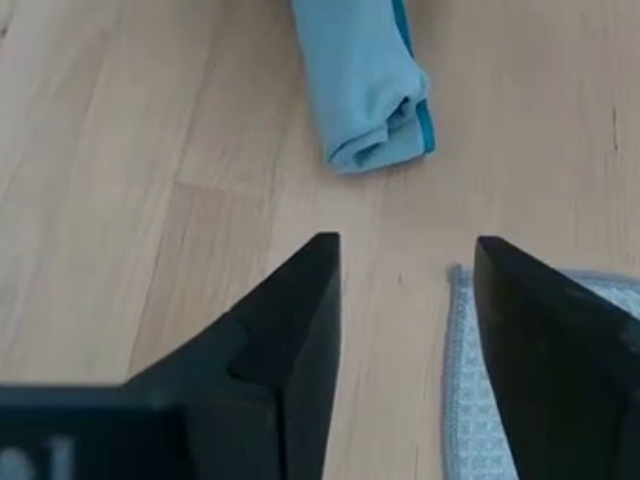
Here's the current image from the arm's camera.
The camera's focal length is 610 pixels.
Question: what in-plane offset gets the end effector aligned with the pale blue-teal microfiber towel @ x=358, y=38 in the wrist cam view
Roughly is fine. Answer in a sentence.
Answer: That's 8 millimetres left and 15 millimetres up.

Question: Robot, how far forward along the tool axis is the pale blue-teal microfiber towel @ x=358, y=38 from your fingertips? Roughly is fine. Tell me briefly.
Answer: Looks like 182 millimetres.

